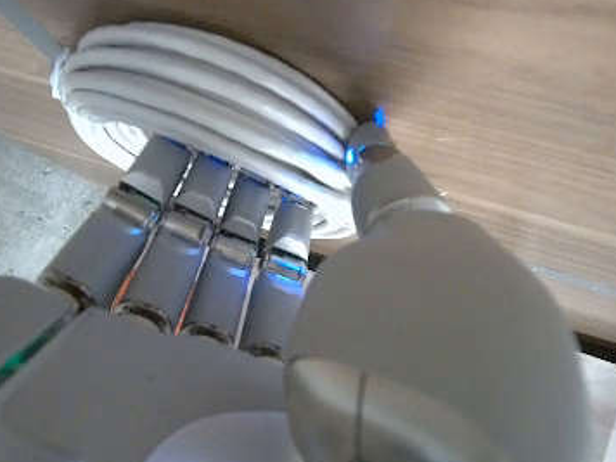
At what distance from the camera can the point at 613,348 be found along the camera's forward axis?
45.4 centimetres

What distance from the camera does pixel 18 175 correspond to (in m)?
0.427

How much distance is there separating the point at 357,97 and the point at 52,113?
9.32 inches

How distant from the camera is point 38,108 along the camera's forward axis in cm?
25.4

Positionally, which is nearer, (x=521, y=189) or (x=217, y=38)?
(x=217, y=38)

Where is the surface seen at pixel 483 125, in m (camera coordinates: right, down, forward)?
(0.055, -0.031, 0.128)

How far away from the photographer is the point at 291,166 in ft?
0.392

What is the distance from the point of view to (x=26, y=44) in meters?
0.165

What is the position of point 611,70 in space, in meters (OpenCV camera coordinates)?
(0.068, -0.033, 0.094)

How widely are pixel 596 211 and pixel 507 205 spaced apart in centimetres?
3.1

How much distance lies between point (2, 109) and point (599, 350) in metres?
0.628

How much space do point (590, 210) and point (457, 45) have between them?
0.105 meters

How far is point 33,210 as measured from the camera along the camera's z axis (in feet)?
1.525

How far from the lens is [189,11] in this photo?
0.107m

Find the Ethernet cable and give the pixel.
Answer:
(205,85)

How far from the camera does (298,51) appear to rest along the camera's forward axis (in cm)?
11.1

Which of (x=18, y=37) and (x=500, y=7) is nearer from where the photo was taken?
(x=500, y=7)

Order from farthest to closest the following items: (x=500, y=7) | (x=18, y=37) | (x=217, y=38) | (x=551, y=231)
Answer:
1. (x=551, y=231)
2. (x=18, y=37)
3. (x=217, y=38)
4. (x=500, y=7)
